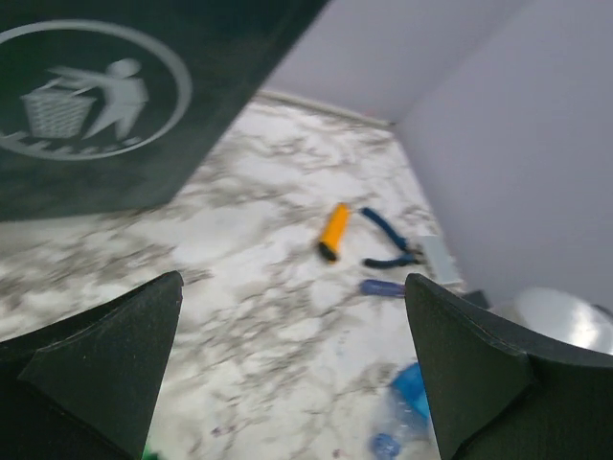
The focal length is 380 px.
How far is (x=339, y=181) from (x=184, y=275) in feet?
1.181

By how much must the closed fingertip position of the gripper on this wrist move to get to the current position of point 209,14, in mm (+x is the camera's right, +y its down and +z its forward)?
(-53, -148, 70)

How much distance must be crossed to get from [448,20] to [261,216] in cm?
52.8

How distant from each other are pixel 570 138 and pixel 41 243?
0.821m

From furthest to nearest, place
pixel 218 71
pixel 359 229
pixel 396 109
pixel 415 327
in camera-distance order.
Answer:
pixel 396 109 > pixel 359 229 > pixel 218 71 > pixel 415 327

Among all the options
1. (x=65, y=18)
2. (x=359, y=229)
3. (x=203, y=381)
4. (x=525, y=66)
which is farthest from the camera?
(x=525, y=66)

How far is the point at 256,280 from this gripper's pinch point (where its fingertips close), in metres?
0.349

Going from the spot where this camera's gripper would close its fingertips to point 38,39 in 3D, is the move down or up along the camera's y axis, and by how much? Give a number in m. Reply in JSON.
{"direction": "up", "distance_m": 0.119}

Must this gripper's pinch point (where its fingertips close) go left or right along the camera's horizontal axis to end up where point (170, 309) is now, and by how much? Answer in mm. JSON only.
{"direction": "left", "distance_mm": 44}

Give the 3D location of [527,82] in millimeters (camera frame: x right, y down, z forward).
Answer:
(426, -297, 727)

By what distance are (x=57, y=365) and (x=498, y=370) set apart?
9.1 centimetres

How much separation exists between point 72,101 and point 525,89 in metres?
0.784

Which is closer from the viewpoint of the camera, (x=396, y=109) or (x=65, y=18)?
(x=65, y=18)

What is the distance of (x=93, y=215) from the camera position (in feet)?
1.333

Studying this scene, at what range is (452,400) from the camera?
0.331 feet

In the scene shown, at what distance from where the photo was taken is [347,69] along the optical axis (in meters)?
0.742

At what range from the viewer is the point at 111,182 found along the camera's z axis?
35.1cm

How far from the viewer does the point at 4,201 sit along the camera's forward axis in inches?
12.47

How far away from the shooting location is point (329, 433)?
448 millimetres

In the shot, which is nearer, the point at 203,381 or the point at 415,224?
the point at 203,381

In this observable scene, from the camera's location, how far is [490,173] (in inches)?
30.98

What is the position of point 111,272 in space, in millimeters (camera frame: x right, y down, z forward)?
(-207, 40, 390)

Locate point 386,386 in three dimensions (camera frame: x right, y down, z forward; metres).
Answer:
(0.109, 0.215, 0.530)

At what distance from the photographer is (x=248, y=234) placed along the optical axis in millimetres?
518

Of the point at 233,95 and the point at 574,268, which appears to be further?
the point at 574,268

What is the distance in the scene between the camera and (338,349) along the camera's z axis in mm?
513

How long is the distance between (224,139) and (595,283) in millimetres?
679
